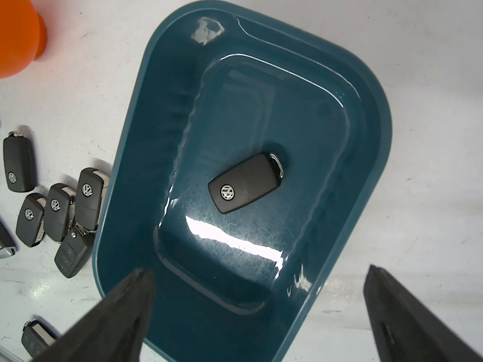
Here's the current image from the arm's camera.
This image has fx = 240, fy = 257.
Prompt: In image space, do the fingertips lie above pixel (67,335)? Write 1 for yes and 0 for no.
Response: 1

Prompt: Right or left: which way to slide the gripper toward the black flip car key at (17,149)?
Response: left

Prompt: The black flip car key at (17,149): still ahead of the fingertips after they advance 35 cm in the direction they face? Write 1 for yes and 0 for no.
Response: 0

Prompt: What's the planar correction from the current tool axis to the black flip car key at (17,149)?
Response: 28.8 cm to the left, 4.5 cm down

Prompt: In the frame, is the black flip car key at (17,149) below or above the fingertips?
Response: above

